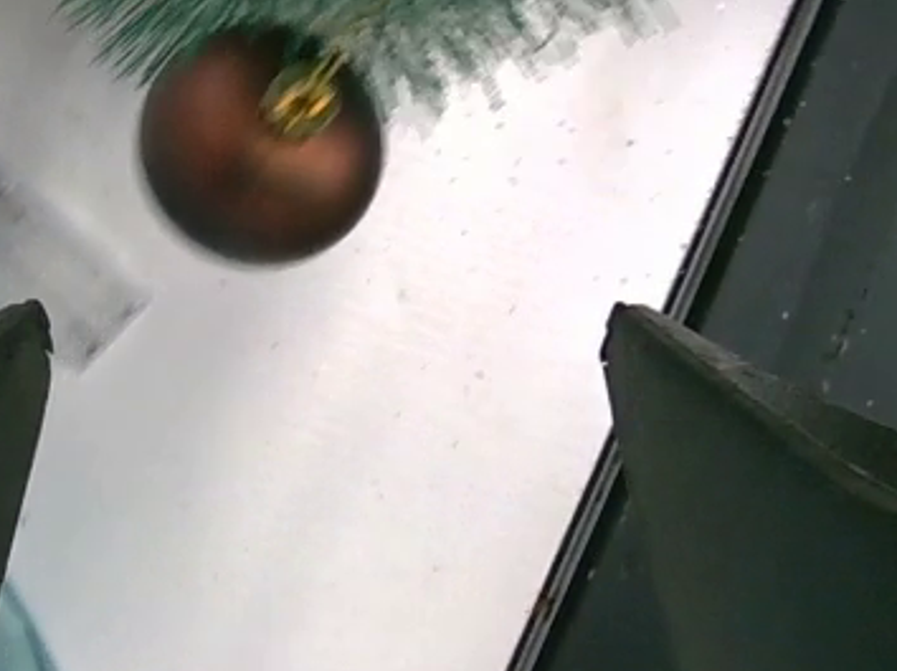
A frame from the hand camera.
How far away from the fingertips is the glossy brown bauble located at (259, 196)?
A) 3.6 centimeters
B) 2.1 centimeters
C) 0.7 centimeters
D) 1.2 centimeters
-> A
